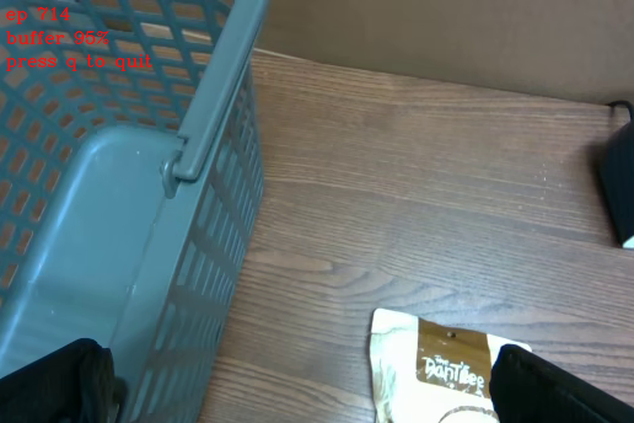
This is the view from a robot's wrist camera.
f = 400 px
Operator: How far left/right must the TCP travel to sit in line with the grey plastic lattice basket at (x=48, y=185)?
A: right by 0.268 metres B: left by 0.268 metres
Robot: B
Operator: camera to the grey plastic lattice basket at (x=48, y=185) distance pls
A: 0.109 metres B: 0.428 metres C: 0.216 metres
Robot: B
